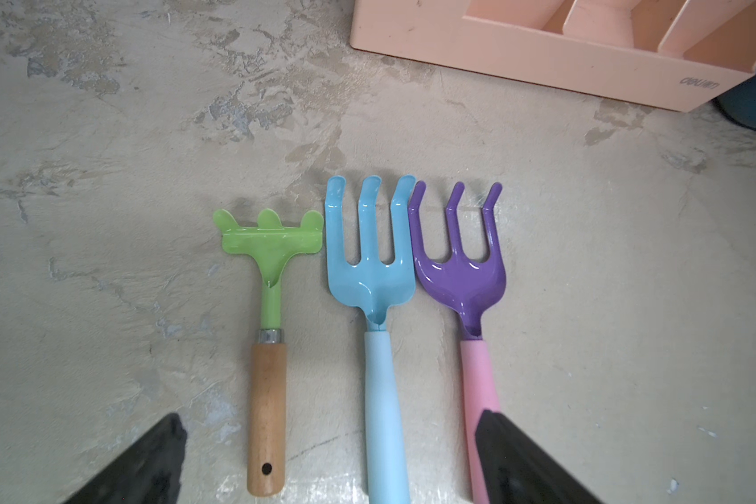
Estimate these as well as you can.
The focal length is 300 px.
[request] If the wooden handle at [267, 433] got shoved away from the pink handle at [478, 383], would it move to the right from the camera's view?
(1) no (2) yes
[reply] 1
[request] If a divider were set up midway between the wooden handle at [267, 433] and the pink handle at [478, 383], which compartment would the wooden handle at [267, 433] end up in, from the camera's view: left or right?
(1) right (2) left
[reply] 2
